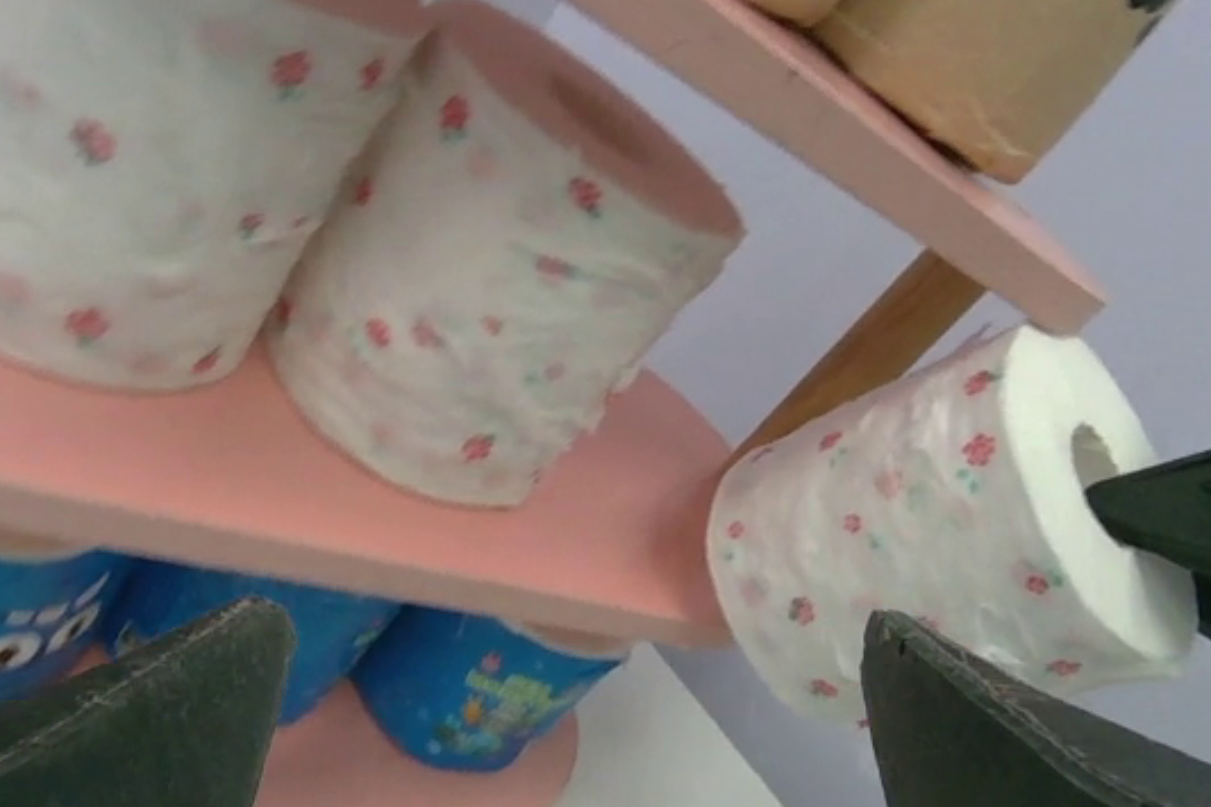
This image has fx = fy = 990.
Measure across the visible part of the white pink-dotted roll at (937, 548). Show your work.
Physical span: about 11.6 cm
Opposite edges: (724, 614), (1087, 502)
Span in pixels = sqrt((1087 - 724)^2 + (614 - 502)^2) = 380 px
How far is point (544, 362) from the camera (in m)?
0.282
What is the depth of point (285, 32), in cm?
20.4
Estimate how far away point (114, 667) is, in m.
0.109
